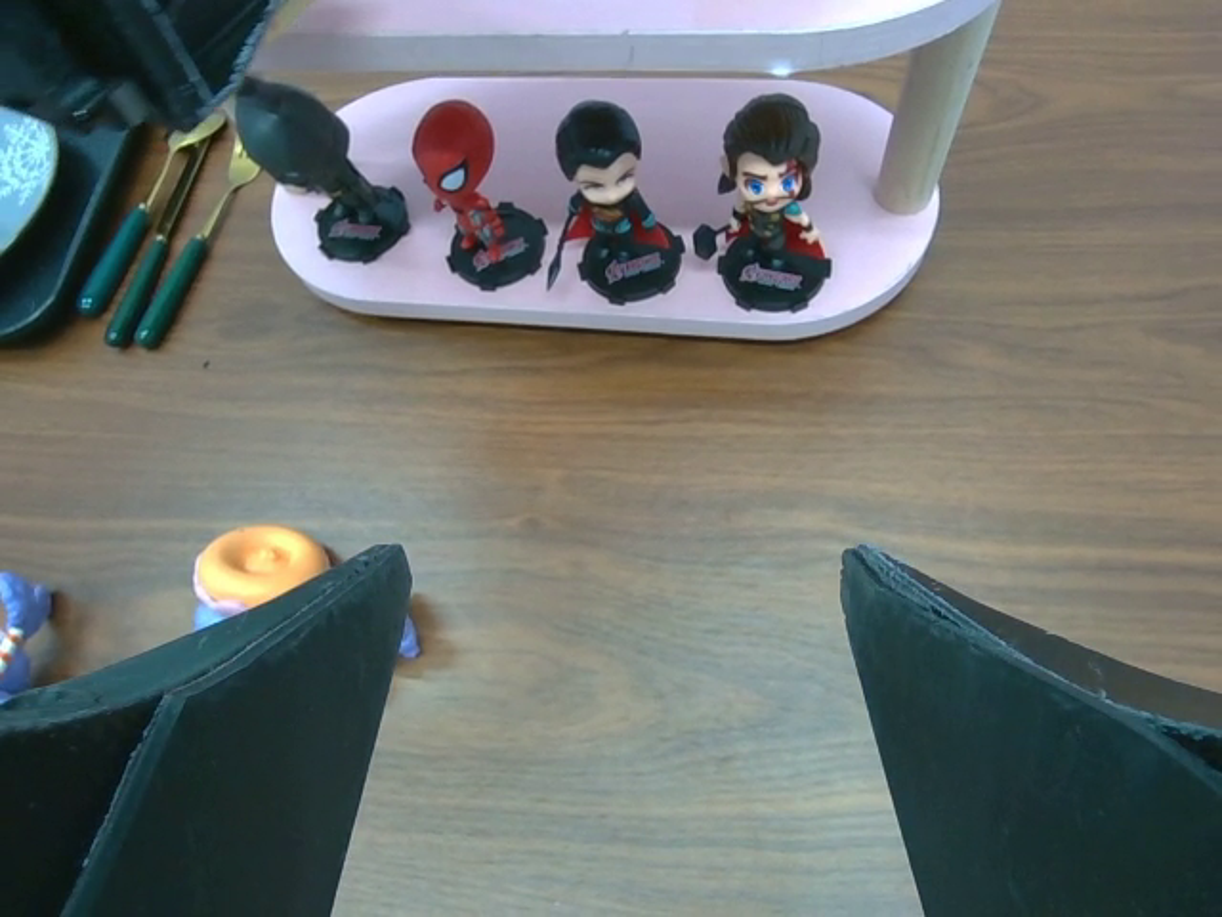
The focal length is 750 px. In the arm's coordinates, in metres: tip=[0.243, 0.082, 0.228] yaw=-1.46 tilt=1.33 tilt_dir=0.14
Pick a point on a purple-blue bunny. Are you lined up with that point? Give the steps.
Purple-blue bunny: at (23, 600)
Spot straight below the gripper: (683, 716)
Gap right in the picture ≈ -0.327 m
Gap up in the picture ≈ 0.055 m
Picture right, in the arm's axes = (cos(yaw), sin(yaw)) = (cos(-1.46), sin(-1.46)) = (0.111, -0.994)
Picture up, in the arm's axes = (-sin(yaw), cos(yaw)) = (0.994, 0.111)
Move = gap right · picture right + gap up · picture up = -0.327 · (0.111, -0.994) + 0.055 · (0.994, 0.111) = (0.018, 0.331) m
Goal = tip + move = (0.243, 0.082) + (0.018, 0.331) = (0.261, 0.413) m
Length of the move = √(0.018² + 0.331²) = 0.331 m
Lined up (within 0.02 m)? 0.331 ≥ 0.02, so no
